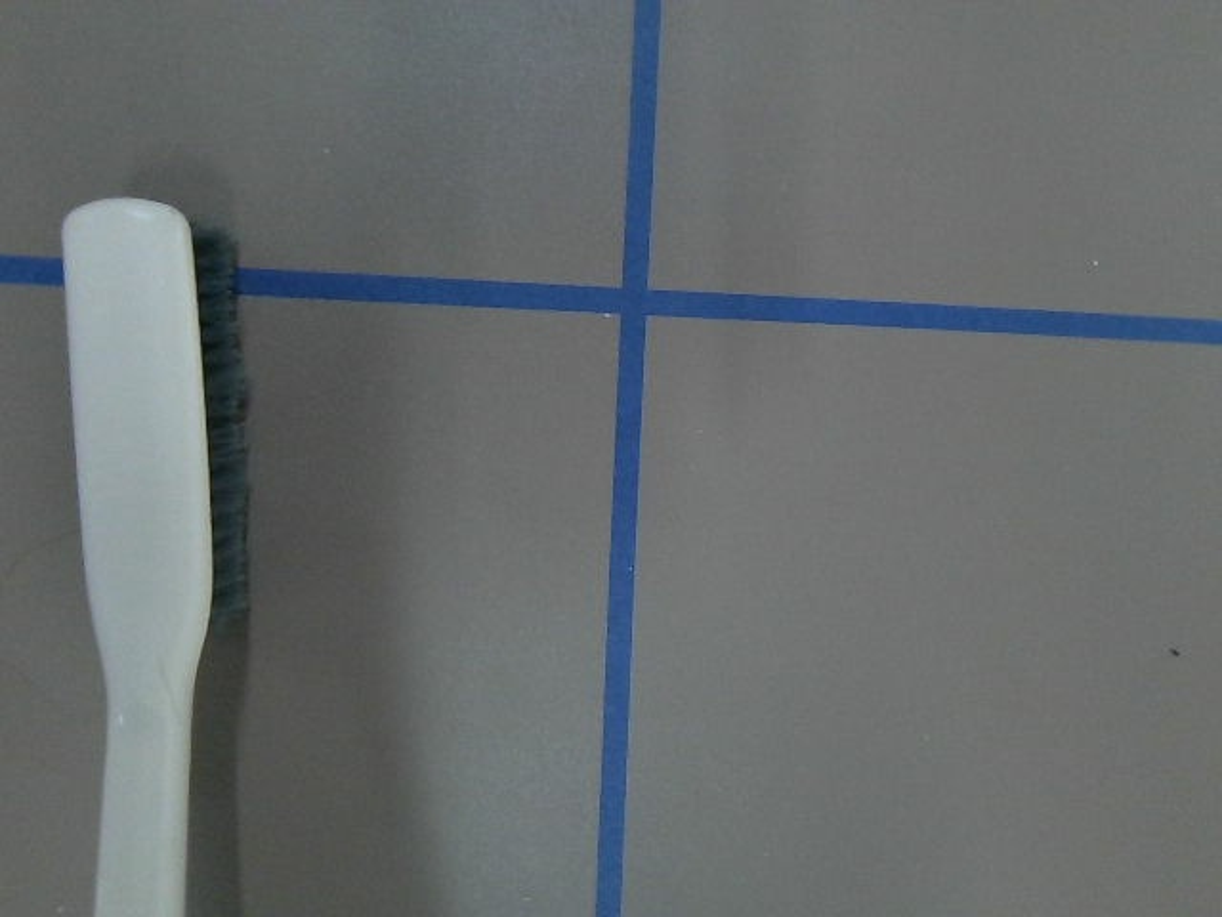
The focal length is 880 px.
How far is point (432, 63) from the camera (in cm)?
32.7
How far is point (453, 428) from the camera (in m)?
0.334
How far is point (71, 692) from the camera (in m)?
0.324
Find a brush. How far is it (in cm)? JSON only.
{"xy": [155, 358], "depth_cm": 27.9}
